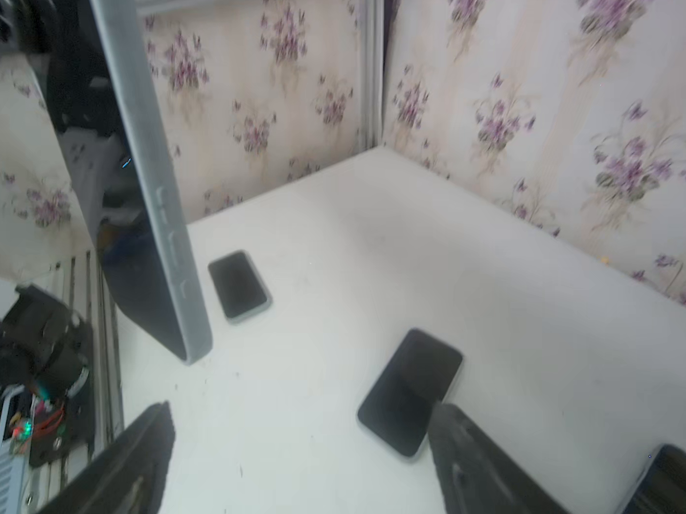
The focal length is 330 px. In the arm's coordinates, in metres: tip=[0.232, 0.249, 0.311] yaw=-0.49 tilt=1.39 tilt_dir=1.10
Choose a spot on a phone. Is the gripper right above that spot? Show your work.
Phone: pixel (414, 383)
Going straight down, the gripper lands: below the image
Error right in the image ~ 0.107 m
Error up in the image ~ 0.168 m
Image right, in the arm's axes = (cos(yaw), sin(yaw)) = (cos(-0.49), sin(-0.49)) = (0.882, -0.471)
Image up, in the arm's axes = (-sin(yaw), cos(yaw)) = (0.471, 0.882)
Move = error right * image right + error up * image up = 0.107 * (0.882, -0.471) + 0.168 * (0.471, 0.882) = (0.174, 0.098) m
New position = tip + move = (0.232, 0.249) + (0.174, 0.098) = (0.406, 0.347) m
Distance to move = sqrt(0.174**2 + 0.098**2) = 0.200 m
Lined up (within 0.02 m)? 0.200 >= 0.02, so no
